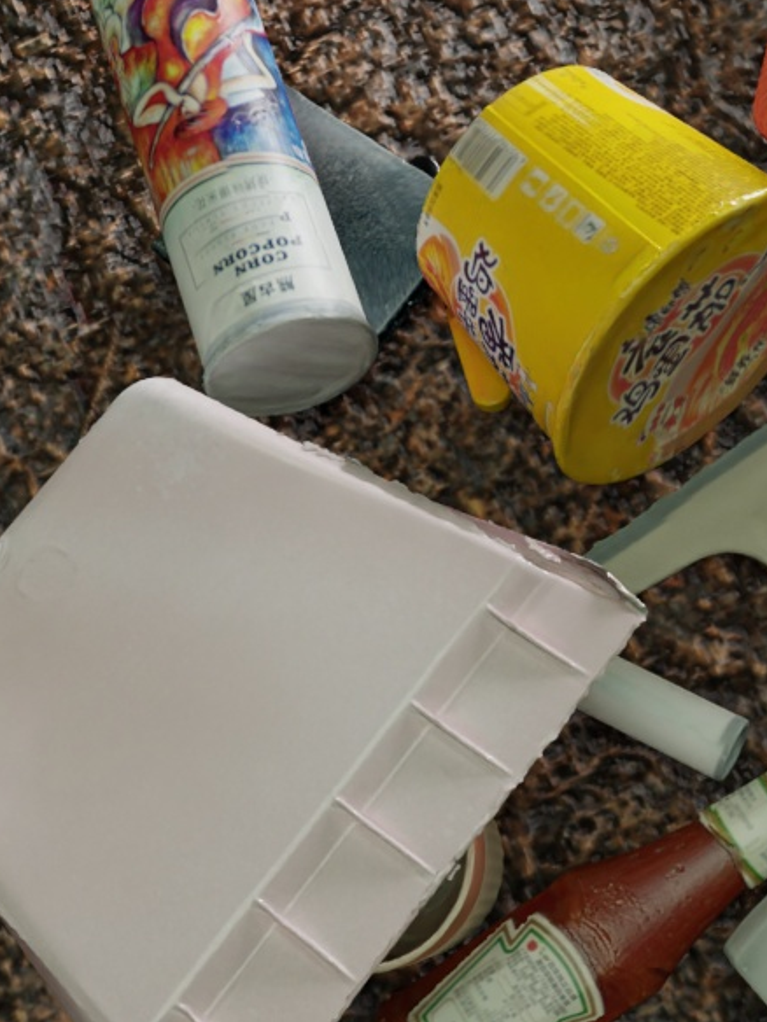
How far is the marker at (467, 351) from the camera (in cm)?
69.2
